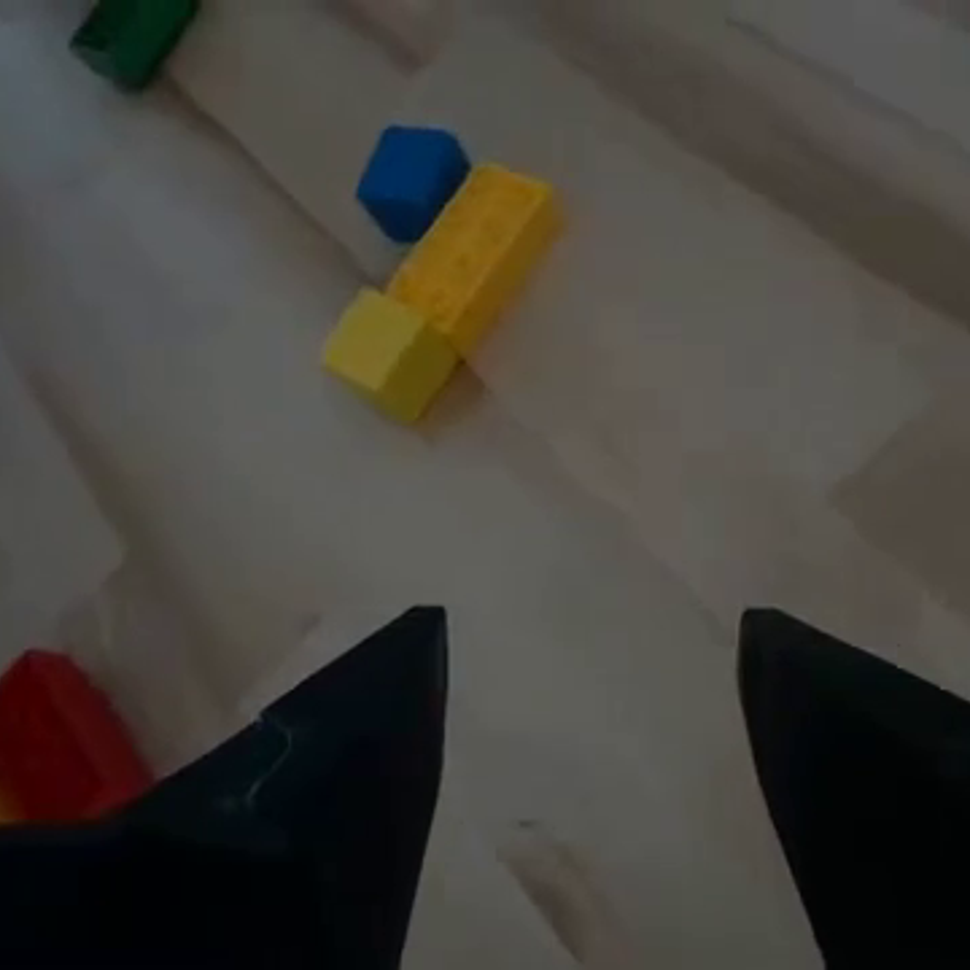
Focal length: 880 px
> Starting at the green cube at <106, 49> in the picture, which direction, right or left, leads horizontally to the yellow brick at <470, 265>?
right
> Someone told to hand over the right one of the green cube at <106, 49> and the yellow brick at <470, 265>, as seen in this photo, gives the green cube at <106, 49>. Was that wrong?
yes
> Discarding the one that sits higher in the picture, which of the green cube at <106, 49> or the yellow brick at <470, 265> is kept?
the yellow brick
